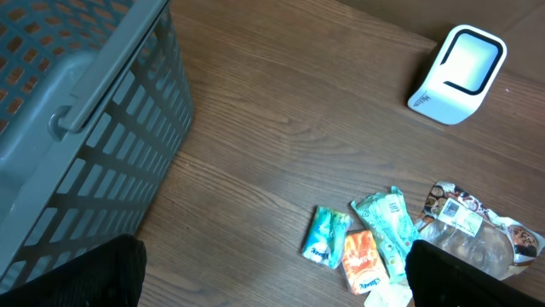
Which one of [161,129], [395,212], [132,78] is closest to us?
[132,78]

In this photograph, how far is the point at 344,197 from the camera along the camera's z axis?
0.43 m

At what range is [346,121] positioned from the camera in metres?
0.46

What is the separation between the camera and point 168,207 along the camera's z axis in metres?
0.41

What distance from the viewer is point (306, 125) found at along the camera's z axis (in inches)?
17.84

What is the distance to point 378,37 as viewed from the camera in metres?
0.50

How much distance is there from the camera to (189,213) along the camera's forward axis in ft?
1.35

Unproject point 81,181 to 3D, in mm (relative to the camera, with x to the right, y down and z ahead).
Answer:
(-137, 19, 195)

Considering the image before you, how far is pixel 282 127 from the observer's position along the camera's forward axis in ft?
1.48

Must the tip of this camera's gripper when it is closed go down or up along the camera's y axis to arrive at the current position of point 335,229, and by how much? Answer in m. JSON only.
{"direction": "down", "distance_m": 0.071}

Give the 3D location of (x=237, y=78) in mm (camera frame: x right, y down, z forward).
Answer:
(-62, -128, 467)

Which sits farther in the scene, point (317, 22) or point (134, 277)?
point (317, 22)

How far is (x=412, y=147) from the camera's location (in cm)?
45.3

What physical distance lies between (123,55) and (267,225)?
0.31 meters

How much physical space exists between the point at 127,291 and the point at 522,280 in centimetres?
54.8

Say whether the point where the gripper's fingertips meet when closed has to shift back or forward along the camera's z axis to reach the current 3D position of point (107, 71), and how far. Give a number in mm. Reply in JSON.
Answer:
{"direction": "forward", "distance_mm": 63}

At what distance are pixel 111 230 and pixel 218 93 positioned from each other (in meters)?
0.26

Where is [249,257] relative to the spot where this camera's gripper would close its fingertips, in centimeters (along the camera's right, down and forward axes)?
(-3.3, 11.6, 30.6)

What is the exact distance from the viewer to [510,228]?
1.265 feet

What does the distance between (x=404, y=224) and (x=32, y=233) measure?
417mm

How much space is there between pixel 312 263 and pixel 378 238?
0.328 ft

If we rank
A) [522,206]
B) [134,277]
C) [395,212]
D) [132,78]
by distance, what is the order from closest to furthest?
[134,277] < [132,78] < [395,212] < [522,206]

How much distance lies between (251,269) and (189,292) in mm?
92

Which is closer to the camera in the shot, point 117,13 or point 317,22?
point 117,13

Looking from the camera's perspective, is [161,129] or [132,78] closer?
[132,78]

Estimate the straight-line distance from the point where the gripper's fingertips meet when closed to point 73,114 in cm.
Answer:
13.5

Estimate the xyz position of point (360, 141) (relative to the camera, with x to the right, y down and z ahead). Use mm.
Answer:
(142, -22, 451)
